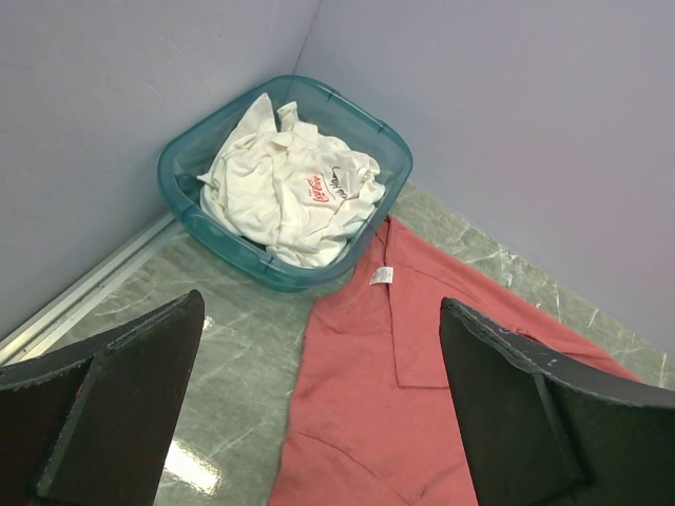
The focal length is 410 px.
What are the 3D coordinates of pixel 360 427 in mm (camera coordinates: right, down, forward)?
(26, 186, 445)

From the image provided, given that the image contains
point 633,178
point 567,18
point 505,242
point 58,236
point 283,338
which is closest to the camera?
point 58,236

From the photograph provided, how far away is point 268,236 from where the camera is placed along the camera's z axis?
51.0 centimetres

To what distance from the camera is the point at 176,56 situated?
0.388 metres

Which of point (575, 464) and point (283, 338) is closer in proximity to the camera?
point (575, 464)

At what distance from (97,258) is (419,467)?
428mm

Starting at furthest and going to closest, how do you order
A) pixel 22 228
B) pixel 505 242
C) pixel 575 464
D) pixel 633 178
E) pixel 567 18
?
pixel 505 242 → pixel 633 178 → pixel 567 18 → pixel 22 228 → pixel 575 464

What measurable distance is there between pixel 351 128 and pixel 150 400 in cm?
62.4

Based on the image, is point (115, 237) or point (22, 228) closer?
point (22, 228)

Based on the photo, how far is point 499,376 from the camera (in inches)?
3.71

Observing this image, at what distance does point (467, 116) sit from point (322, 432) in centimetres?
49.7

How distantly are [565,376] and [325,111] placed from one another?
65.7 centimetres

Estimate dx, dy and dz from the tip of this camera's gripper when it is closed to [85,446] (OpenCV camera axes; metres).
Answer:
(-0.044, 0.020, -0.068)

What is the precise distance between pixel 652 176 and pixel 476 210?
0.252m

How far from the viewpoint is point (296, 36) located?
621mm

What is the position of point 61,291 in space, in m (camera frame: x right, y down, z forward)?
(-0.294, 0.038, 0.438)

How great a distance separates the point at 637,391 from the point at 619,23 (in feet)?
1.931

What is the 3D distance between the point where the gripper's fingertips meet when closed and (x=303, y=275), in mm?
292

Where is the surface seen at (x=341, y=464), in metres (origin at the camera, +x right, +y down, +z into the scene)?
(0.005, 0.211, 0.414)

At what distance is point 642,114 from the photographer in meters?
0.533

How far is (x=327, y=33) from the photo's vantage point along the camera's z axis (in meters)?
0.645

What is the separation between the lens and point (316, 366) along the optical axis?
0.466m

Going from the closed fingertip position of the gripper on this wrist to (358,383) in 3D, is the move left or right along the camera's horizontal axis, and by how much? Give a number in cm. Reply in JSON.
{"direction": "right", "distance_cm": 3.1}

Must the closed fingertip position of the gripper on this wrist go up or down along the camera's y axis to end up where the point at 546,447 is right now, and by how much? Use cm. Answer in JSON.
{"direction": "down", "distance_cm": 1.6}

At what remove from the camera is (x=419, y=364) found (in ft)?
1.714

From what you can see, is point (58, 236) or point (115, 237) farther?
point (115, 237)

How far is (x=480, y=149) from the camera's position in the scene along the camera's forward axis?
2.150ft
